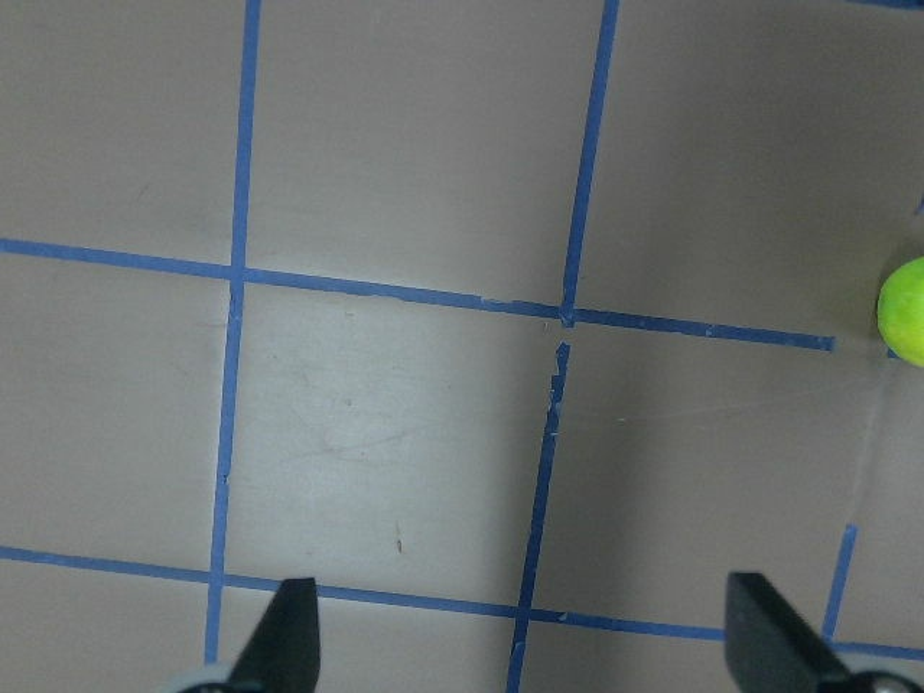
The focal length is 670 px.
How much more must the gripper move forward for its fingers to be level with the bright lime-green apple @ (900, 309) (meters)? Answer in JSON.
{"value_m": 0.287}

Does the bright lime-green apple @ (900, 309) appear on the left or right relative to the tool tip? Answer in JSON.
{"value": "right"}

